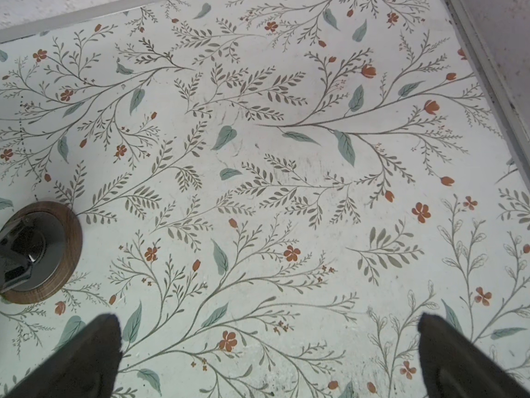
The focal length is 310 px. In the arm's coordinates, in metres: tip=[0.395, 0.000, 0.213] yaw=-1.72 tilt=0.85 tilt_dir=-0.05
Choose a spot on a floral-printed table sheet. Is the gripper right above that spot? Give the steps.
Floral-printed table sheet: pixel (259, 129)
Going straight down, the gripper lands at: (294, 301)
Error right in the picture ≈ -0.031 m
Error up in the picture ≈ 0.160 m
Picture right, in the arm's axes = (cos(yaw), sin(yaw)) = (cos(-1.72), sin(-1.72)) = (-0.149, -0.989)
Picture up, in the arm's axes = (-sin(yaw), cos(yaw)) = (0.989, -0.149)
Move = error right × picture right + error up × picture up = -0.031 × (-0.149, -0.989) + 0.160 × (0.989, -0.149) = (0.163, 0.007) m
Target = tip + move = (0.395, 0.000) + (0.163, 0.007) = (0.558, 0.007) m
Length of the move = √(0.163² + 0.007²) = 0.163 m
Lined up (within 0.02 m)? 0.163 ≥ 0.02, so no
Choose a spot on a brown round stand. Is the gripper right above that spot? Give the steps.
Brown round stand: pixel (55, 222)
Going straight down, the gripper lands at: (294, 301)
Error right in the picture ≈ -0.238 m
Error up in the picture ≈ 0.071 m
Picture right, in the arm's axes = (cos(yaw), sin(yaw)) = (cos(-1.72), sin(-1.72)) = (-0.149, -0.989)
Picture up, in the arm's axes = (-sin(yaw), cos(yaw)) = (0.989, -0.149)
Move = error right × picture right + error up × picture up = -0.238 × (-0.149, -0.989) + 0.071 × (0.989, -0.149) = (0.106, 0.225) m
Target = tip + move = (0.395, 0.000) + (0.106, 0.225) = (0.501, 0.225) m
Length of the move = √(0.106² + 0.225²) = 0.249 m
Lined up (within 0.02 m)? 0.249 ≥ 0.02, so no
